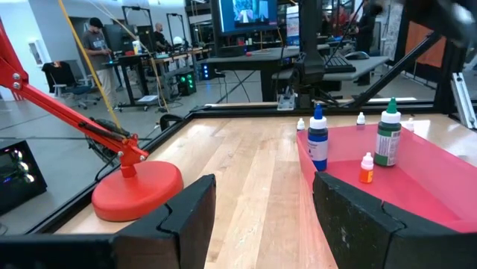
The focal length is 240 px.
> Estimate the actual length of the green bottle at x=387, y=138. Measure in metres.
Approximately 0.118 m.
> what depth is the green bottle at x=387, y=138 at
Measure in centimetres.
Approximately 39.6 cm.
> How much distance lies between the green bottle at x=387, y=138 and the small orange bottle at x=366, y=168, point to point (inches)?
Approximately 2.7 in.
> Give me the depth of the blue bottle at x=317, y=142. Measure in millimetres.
Approximately 412 mm.
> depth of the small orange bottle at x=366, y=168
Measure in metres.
Approximately 0.378 m.
